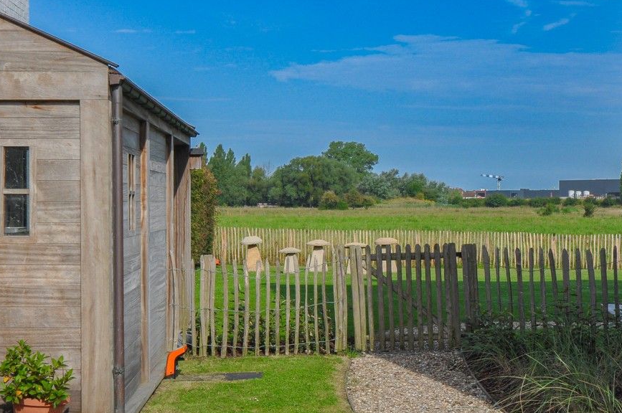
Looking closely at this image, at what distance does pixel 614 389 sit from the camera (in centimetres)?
739

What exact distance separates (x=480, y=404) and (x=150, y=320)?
3.56m

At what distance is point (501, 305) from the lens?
1269cm

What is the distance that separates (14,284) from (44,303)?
0.99 ft

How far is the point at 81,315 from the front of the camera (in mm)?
7348

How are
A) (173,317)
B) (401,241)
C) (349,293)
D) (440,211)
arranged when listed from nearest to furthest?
1. (173,317)
2. (349,293)
3. (401,241)
4. (440,211)

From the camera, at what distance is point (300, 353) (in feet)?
38.3

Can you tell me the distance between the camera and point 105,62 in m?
7.33

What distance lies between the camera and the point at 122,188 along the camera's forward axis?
25.1ft

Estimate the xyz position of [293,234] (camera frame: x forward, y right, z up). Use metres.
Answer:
(31.12, -0.63, -1.02)

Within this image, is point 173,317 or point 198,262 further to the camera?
point 198,262

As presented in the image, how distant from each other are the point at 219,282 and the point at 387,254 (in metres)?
9.53

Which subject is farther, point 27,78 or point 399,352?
point 399,352

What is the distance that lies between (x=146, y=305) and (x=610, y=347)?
4807 mm

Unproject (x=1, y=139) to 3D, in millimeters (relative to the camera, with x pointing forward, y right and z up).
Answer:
(7435, -2569, 550)

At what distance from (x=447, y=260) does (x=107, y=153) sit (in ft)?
19.4

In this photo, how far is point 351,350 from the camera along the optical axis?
38.8 feet

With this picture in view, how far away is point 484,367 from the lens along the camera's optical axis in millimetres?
10168

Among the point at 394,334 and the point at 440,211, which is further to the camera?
the point at 440,211

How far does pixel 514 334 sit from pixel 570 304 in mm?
857

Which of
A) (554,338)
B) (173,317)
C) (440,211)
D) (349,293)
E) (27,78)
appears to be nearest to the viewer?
(27,78)

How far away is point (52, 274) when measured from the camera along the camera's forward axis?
739 centimetres

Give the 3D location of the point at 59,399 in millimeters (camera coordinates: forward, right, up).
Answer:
(6888, -1982, -1526)
